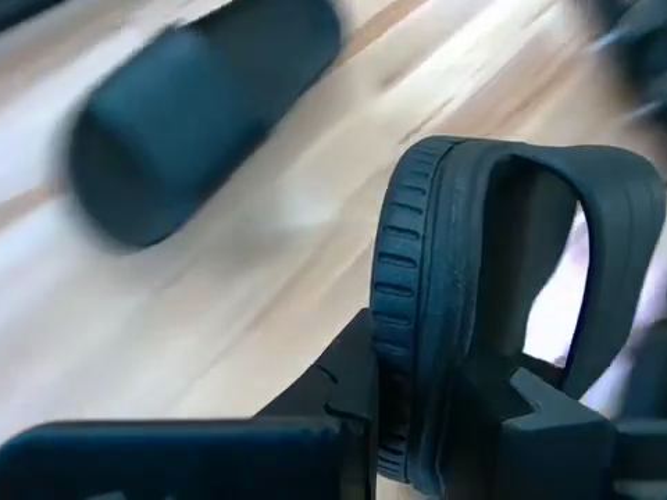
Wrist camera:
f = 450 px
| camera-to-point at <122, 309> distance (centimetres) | 31.4 |
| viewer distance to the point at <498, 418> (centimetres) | 5.9 |
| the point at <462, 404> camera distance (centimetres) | 7.4 |
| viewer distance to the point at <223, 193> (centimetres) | 34.9 |
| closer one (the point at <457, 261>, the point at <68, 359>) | point at <457, 261> |
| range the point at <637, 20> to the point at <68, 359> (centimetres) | 74.1 |
